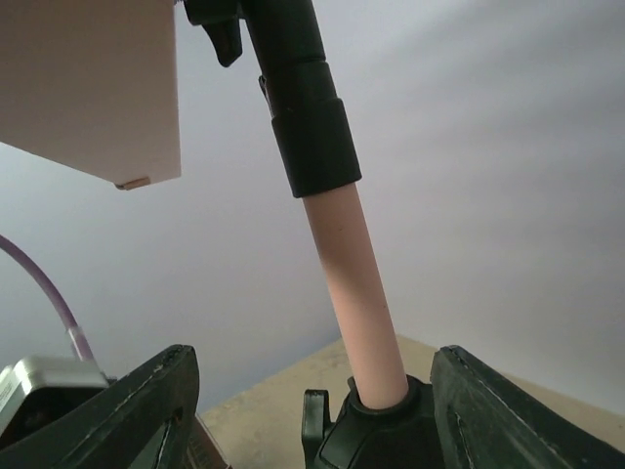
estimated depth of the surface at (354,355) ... 15 cm
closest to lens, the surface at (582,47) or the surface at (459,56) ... The surface at (582,47)
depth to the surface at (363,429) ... 15 cm
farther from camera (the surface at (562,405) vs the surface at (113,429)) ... The surface at (562,405)
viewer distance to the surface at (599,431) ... 46 cm
